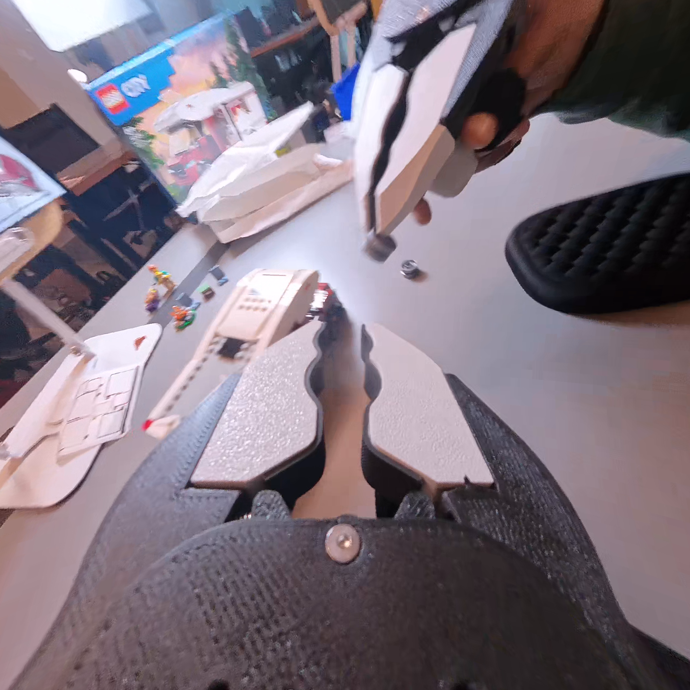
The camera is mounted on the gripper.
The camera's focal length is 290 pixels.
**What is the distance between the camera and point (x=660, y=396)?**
approximately 0.178 metres

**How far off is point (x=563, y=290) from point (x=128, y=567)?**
approximately 0.281 metres

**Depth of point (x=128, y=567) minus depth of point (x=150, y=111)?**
approximately -0.423 metres

